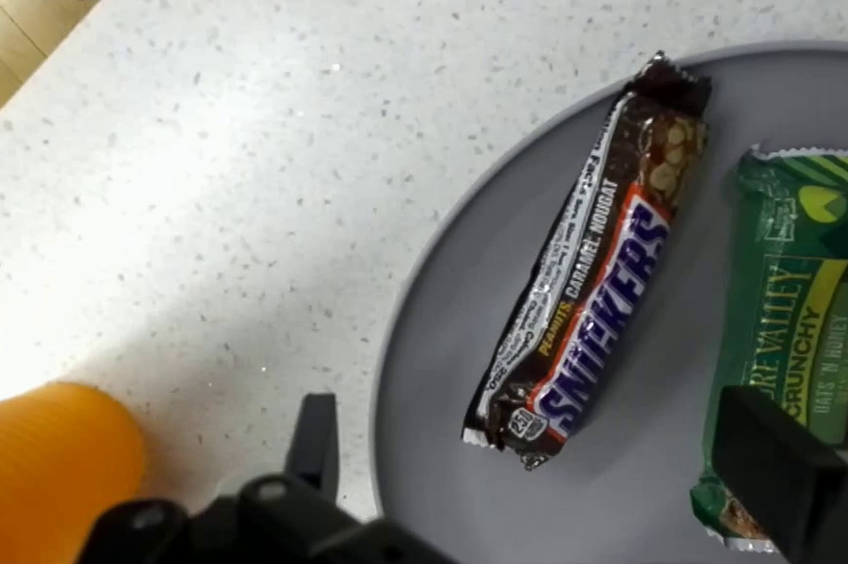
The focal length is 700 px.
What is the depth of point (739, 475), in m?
0.148
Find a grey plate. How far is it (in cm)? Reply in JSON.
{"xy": [587, 513], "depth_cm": 26.8}
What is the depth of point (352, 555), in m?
0.090
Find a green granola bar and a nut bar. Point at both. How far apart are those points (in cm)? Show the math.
Green granola bar: pixel (814, 215), depth ≈ 21.2 cm
Nut bar: pixel (608, 234), depth ≈ 21.7 cm
Gap across the image ≈ 6.1 cm
Depth gap = 21.7 - 21.2 = 0.5 cm
Straight-line distance = √(gap across the image² + depth gap²) = √(6.1² + 0.5²) = 6.1 cm
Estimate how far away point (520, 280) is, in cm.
24.8
